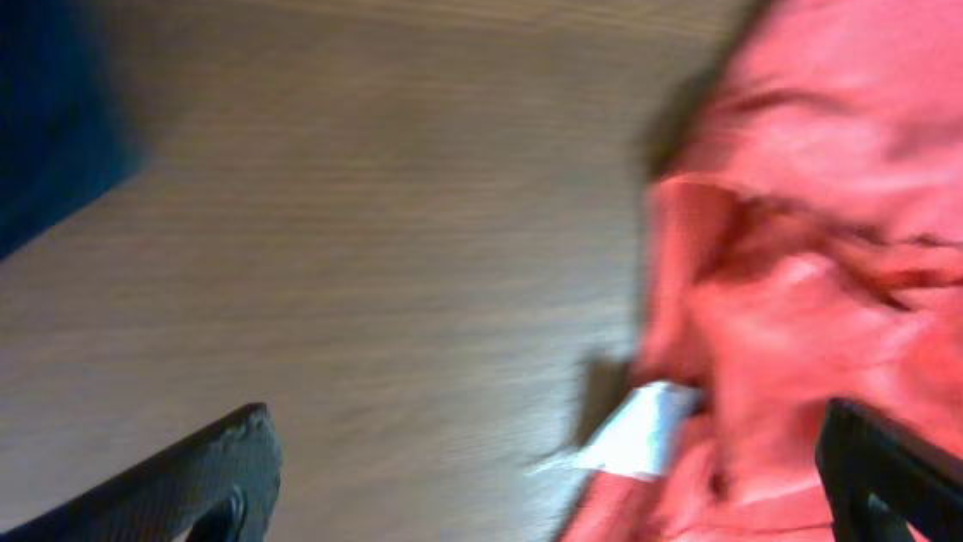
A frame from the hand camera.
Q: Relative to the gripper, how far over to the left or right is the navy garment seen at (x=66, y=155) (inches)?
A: left 3.8
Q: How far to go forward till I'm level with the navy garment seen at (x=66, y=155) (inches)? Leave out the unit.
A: 1.3
